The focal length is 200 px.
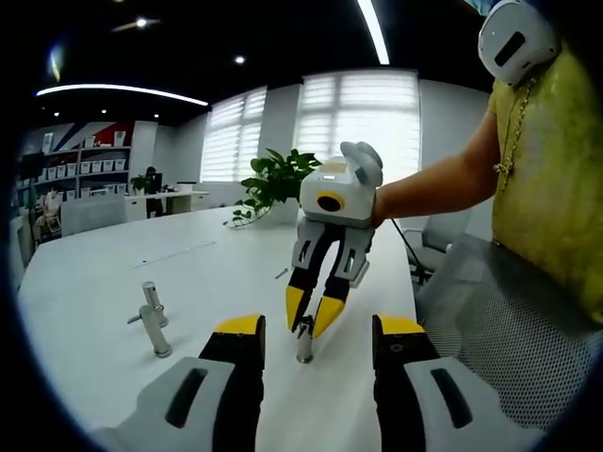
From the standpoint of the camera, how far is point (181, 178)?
4.023m

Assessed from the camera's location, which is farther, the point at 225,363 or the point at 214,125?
the point at 214,125

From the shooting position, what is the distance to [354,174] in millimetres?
177

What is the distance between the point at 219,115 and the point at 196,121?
0.879 metres

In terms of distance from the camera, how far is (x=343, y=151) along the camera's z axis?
0.194 m

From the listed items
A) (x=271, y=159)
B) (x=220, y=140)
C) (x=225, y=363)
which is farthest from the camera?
(x=220, y=140)

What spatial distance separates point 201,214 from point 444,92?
115.56 inches

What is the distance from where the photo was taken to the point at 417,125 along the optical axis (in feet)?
6.516

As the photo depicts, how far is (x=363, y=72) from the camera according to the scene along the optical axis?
210.6 cm

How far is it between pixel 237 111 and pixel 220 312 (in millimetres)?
3950

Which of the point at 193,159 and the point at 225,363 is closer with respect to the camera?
the point at 225,363

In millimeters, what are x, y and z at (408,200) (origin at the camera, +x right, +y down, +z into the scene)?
(134, -43, 264)

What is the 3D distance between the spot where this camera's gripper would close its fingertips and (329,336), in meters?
0.152

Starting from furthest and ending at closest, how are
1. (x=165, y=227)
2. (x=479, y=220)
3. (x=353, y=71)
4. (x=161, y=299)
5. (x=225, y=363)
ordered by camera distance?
(x=353, y=71), (x=479, y=220), (x=165, y=227), (x=161, y=299), (x=225, y=363)

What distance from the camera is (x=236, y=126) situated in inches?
124.02

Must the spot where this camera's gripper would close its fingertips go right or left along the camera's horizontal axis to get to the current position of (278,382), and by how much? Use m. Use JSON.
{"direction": "left", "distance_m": 0.042}

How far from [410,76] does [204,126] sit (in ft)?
13.416

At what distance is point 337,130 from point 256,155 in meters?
1.397

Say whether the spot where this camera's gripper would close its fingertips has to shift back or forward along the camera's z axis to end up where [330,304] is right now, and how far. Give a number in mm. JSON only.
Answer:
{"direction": "forward", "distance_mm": 68}

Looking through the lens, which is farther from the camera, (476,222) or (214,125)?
(214,125)

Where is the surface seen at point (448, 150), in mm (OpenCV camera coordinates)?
(1583, -945, 1839)

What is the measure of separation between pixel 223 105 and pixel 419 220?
4178 millimetres

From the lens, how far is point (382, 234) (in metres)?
0.894

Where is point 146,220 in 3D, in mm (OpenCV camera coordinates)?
(-875, -46, 751)

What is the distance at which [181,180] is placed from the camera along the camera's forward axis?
13.233 ft

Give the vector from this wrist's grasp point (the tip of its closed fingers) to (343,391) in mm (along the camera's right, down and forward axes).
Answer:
(25, 107, 37)

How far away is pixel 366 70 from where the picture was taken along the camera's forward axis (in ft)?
6.822
